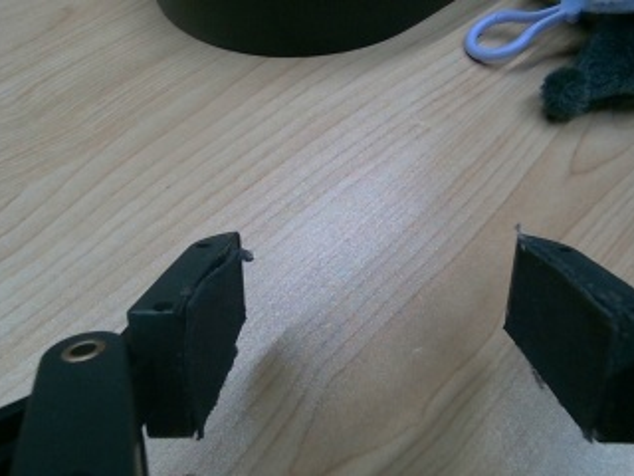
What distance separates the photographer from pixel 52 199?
0.488ft

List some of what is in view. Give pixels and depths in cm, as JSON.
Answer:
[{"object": "light wooden table", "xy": [113, 149], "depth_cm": 16.0}]

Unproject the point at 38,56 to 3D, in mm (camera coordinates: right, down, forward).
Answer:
(-121, -79, 191)

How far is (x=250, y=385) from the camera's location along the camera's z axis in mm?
113

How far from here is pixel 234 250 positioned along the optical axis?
92 mm

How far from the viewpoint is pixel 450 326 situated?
11.7 cm

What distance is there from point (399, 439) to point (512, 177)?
92mm

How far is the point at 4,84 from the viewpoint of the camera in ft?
0.598

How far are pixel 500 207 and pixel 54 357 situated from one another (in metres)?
0.125

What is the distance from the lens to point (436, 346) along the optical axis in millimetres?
115

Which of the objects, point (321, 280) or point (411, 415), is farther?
point (321, 280)

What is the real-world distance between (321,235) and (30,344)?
8.8cm

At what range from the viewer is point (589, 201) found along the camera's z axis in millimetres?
136

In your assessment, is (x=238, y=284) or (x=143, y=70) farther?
(x=143, y=70)

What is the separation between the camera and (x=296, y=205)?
0.465 feet

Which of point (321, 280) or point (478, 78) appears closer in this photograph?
point (321, 280)

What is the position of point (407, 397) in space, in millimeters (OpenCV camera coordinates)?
(23, 41, 109)

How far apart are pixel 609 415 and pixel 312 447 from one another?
65 millimetres
